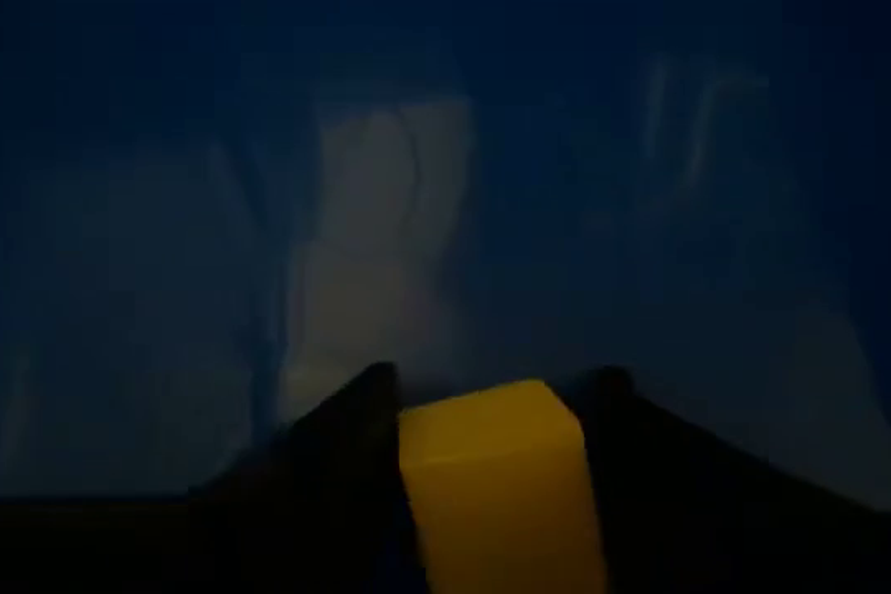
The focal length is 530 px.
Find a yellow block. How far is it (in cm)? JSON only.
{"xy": [494, 456], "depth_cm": 8.8}
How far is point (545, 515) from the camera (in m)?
0.089
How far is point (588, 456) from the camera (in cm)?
9.4
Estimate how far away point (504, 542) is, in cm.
8.9
